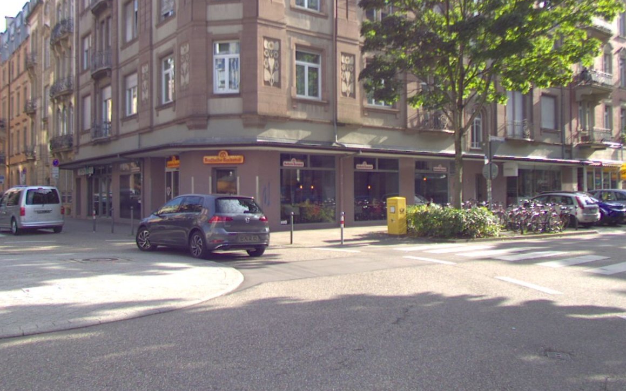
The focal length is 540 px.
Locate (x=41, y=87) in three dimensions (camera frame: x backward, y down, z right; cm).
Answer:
(-3874, -789, -2038)

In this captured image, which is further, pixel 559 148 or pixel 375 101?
pixel 559 148

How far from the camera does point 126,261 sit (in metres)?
10.9

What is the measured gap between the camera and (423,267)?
11353mm

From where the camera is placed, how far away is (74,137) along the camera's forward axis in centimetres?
3189

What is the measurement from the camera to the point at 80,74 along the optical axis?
31310 millimetres

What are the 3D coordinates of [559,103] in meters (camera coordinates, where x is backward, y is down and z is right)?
(-34.10, -5.47, 14.94)

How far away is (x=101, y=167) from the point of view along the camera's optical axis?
28.0 meters

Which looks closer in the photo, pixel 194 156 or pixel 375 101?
pixel 194 156

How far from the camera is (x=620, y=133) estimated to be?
129ft

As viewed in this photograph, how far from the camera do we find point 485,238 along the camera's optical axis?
18.6 metres

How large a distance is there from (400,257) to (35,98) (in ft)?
123

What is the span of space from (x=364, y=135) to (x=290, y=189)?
5.16 m

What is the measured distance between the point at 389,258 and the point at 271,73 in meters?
9.94

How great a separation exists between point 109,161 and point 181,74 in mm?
6129

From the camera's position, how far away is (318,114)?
21766 millimetres

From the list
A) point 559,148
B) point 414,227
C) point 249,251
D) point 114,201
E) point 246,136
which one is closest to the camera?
point 249,251

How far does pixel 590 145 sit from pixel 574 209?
43.6 ft

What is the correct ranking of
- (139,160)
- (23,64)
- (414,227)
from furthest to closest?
(23,64) > (139,160) > (414,227)

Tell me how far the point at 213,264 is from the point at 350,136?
12.9 meters

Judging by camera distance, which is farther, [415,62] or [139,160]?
[139,160]

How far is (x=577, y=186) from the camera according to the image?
115 ft

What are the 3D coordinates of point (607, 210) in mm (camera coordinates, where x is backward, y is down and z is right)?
(-24698, 636, 12776)
